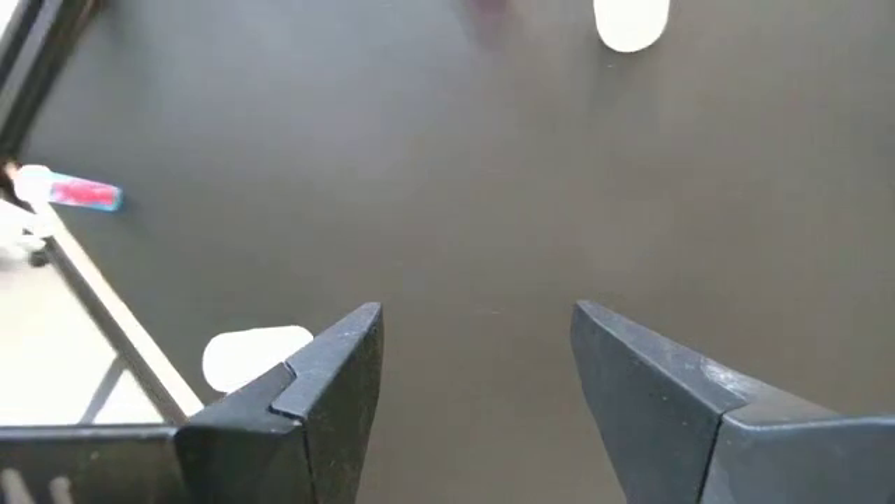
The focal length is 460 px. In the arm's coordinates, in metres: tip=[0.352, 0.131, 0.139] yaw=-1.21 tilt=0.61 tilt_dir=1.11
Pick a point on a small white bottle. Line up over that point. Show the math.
Small white bottle: at (632, 20)
Going straight down, the gripper lands at: (584, 308)
Offset right in the picture ~ 0.029 m
Offset up in the picture ~ 0.139 m
Picture right, in the arm's axes = (cos(yaw), sin(yaw)) = (cos(-1.21), sin(-1.21)) = (0.353, -0.936)
Picture up, in the arm's axes = (-sin(yaw), cos(yaw)) = (0.936, 0.353)
Move = offset right * picture right + offset up * picture up = 0.029 * (0.353, -0.936) + 0.139 * (0.936, 0.353) = (0.140, 0.022) m
New position = tip + move = (0.352, 0.131) + (0.140, 0.022) = (0.492, 0.153) m
Distance to move = sqrt(0.140**2 + 0.022**2) = 0.142 m
Lined up before the move (within 0.02 m)? 0.142 >= 0.02, so no
